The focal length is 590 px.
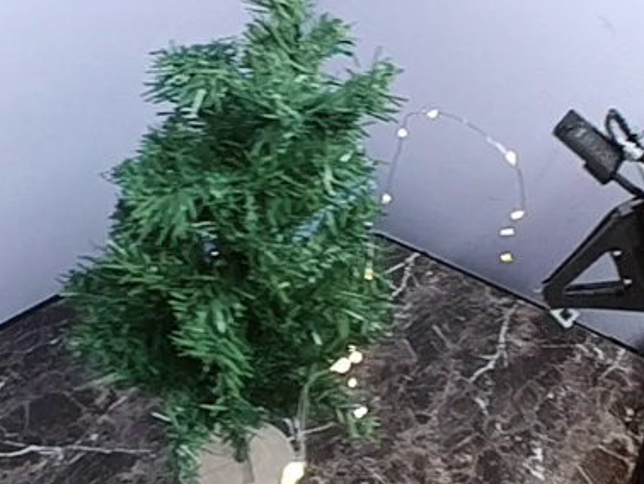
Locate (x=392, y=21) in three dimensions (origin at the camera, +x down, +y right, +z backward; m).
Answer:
(-0.333, 0.115, -0.847)

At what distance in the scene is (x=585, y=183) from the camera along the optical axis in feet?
2.52

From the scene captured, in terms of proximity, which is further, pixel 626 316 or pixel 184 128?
pixel 626 316

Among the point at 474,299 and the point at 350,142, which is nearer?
the point at 350,142

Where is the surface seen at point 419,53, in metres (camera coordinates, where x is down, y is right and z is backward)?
(-0.281, 0.153, -0.846)

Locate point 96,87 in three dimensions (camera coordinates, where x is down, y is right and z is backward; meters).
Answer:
(-0.200, -0.284, -0.692)

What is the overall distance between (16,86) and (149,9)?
0.21 m

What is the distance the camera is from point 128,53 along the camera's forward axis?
0.71m

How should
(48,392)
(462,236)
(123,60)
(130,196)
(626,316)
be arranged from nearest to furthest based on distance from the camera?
(130,196) < (48,392) < (123,60) < (626,316) < (462,236)

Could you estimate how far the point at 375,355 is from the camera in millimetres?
691

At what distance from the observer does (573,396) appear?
0.65 m

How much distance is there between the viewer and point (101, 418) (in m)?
0.56

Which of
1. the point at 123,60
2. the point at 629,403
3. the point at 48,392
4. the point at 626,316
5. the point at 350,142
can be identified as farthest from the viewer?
the point at 626,316

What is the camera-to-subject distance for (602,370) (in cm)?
69.3

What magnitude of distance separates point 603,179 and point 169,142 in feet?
0.94

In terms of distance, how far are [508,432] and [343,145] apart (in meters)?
0.43

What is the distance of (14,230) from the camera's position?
66.0cm

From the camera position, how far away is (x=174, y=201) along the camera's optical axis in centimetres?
29.4

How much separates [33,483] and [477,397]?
1.589 feet

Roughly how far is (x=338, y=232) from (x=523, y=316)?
538 mm

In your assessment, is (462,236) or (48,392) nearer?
(48,392)

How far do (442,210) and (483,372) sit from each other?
12.91 inches

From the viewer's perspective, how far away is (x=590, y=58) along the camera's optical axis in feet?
2.29
